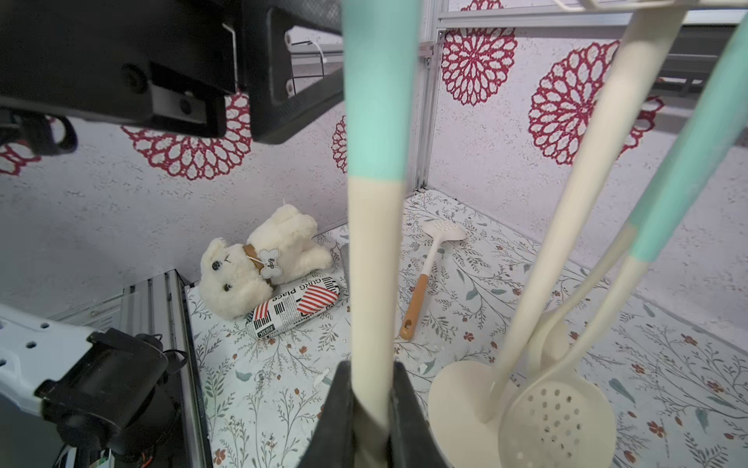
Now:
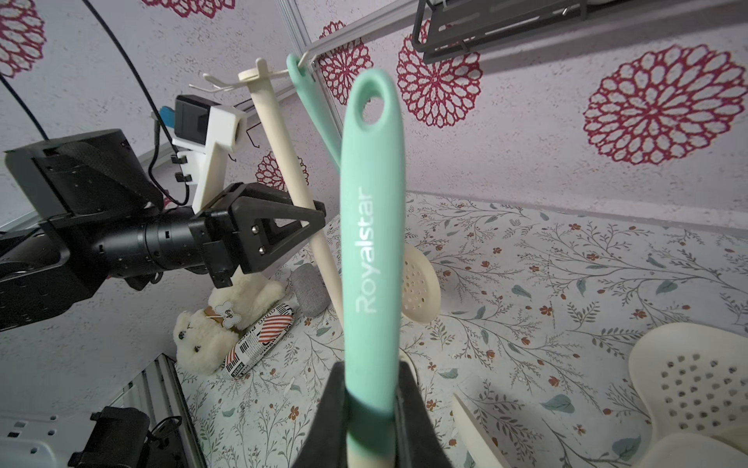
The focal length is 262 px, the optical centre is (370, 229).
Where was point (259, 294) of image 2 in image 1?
[303, 254]
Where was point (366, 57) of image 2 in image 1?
[508, 53]
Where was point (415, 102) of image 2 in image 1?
[543, 124]
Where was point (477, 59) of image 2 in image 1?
[657, 108]
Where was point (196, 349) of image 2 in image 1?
[226, 287]
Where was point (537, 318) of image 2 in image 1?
[644, 433]
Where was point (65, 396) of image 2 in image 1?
[63, 273]
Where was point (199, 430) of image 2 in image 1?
[204, 381]
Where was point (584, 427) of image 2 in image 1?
out of view
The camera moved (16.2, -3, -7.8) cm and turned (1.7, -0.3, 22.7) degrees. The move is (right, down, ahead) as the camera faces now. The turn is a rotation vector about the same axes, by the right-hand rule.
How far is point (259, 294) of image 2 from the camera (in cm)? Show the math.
Same point in image 1: (303, 254)
Lens distortion: small
Corrected for the turn = (303, 254) rotated by (-1.7, 0.3, -22.7) degrees = (321, 285)
Shift in x = 321 − 259 = 62 px
Pixels from centre = 321 − 370 = -49 px
Depth = (focal length × move right − pixels from centre × move ahead) ÷ shift = (262 × 16.2 − (-49) × (-7.8)) ÷ 62 = (4244.4 − 382.2) ÷ 62 = 3862.2 ÷ 62 = 62.3 cm
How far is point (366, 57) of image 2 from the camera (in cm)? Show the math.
Same point in image 1: (508, 53)
Lens distortion: small, but non-square pixels can throw off triangulation
Depth by eye ≈ 67.4 cm
